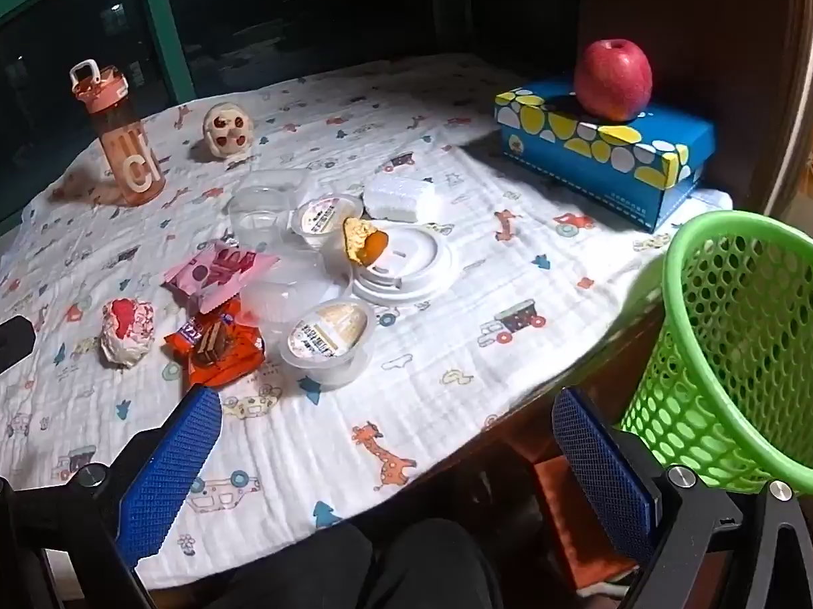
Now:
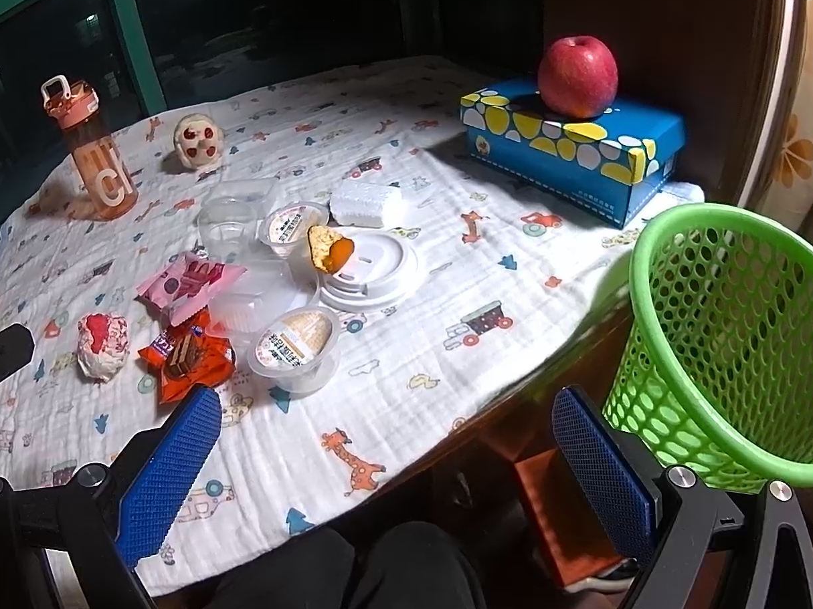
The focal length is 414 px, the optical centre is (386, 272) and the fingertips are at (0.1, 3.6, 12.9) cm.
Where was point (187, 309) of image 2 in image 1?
[217, 297]
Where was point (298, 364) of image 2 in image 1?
[332, 356]
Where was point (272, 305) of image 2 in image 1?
[305, 295]
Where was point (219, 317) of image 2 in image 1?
[250, 306]
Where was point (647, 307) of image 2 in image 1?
[680, 312]
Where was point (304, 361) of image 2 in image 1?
[338, 353]
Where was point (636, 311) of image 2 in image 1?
[668, 315]
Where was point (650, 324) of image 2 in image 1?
[682, 328]
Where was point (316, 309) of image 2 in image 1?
[350, 301]
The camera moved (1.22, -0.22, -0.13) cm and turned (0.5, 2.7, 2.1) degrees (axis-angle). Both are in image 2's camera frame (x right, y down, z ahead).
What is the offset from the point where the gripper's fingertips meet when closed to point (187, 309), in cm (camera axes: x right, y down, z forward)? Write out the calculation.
In image 1: (217, 297)
Lens distortion: too large to triangulate
Depth by eye ≈ 30.7 cm
Right of the camera ≈ -16.2 cm
Down from the camera ≈ 3.1 cm
From the fingertips = (right, down, depth) - fingertips = (-16.2, 3.1, 30.7) - (0.1, 3.6, 12.9) = (-16.3, -0.5, 17.8) cm
Between the fingers? no
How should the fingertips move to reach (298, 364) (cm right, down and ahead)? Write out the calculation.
In image 1: (332, 356)
Lens distortion: too large to triangulate
Depth by eye ≈ 26.9 cm
Right of the camera ≈ -5.9 cm
Down from the camera ≈ 6.2 cm
From the fingertips = (right, down, depth) - fingertips = (-5.9, 6.2, 26.9) - (0.1, 3.6, 12.9) = (-6.0, 2.6, 14.0) cm
Between the fingers? no
